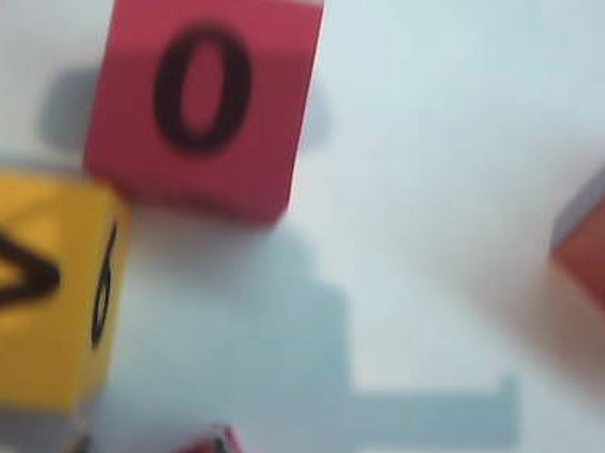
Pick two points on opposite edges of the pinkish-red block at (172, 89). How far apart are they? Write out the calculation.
True size ≈ 4.9 cm
Edge pixels: (100, 76), (303, 113)
Apparent size = √((303 - 100)² + (113 - 76)²) = 206 px
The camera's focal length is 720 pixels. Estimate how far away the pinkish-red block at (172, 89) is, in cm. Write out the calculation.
Depth = focal length · true size / apparent size = 720 · 4.9 / 206 = 17.1 cm
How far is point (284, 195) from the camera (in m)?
0.170
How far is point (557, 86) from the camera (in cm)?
22.5
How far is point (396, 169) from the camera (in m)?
0.221
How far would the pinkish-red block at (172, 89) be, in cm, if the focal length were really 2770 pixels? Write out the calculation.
Depth = focal length · true size / apparent size = 2770 · 4.9 / 206 = 65.9 cm
